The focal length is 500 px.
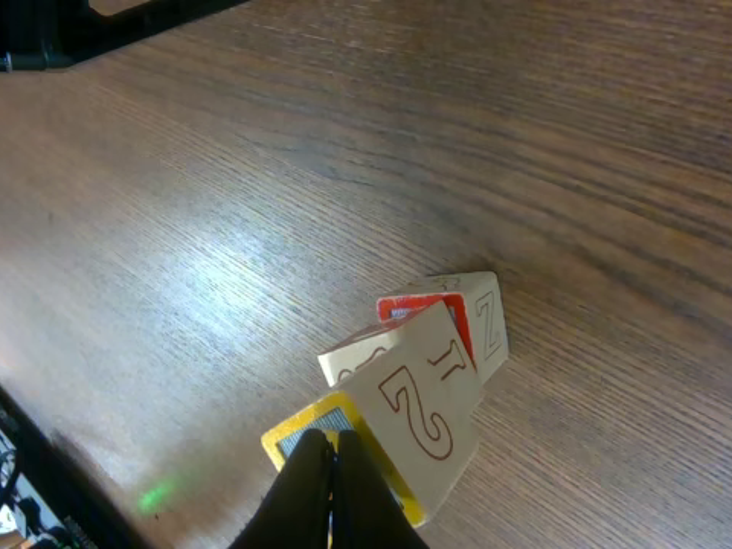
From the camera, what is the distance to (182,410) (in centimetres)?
28.3

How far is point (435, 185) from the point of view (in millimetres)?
174

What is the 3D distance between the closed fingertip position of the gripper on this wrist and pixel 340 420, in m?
0.007

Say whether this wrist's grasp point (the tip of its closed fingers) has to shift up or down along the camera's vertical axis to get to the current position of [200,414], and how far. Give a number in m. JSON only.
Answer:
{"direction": "down", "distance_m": 0.045}

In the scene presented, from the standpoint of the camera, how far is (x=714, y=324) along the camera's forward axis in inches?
5.56

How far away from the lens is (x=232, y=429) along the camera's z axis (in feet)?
0.857

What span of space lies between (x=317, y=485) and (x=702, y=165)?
129 millimetres

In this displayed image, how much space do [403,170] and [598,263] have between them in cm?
7.0

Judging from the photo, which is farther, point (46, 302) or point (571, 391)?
point (46, 302)

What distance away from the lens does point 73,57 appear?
0.438ft

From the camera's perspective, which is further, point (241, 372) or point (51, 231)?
point (51, 231)

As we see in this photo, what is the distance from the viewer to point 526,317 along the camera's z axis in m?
0.167

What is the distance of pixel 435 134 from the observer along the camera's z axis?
17.0 cm

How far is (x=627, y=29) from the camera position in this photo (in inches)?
5.38

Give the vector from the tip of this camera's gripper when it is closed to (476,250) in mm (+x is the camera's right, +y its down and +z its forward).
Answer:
(45, -43, 77)

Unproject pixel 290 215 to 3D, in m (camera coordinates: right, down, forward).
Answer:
(-0.032, -0.025, 0.210)

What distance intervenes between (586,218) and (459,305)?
4.6cm

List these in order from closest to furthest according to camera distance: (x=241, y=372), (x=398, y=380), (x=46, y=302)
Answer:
(x=398, y=380), (x=241, y=372), (x=46, y=302)

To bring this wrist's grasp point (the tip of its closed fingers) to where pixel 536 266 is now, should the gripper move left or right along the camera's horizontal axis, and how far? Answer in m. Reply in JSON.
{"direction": "right", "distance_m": 0.061}

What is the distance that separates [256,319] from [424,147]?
115 mm

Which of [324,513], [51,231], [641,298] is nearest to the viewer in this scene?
[324,513]

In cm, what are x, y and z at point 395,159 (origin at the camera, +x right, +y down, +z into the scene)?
(1.0, -4.1, 17.9)

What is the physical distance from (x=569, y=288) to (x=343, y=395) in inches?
3.66

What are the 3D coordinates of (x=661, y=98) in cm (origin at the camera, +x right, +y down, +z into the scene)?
(7.8, -4.7, 13.6)

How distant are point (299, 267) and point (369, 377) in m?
0.114

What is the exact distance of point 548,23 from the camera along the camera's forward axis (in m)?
0.146

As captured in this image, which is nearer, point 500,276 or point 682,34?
point 682,34
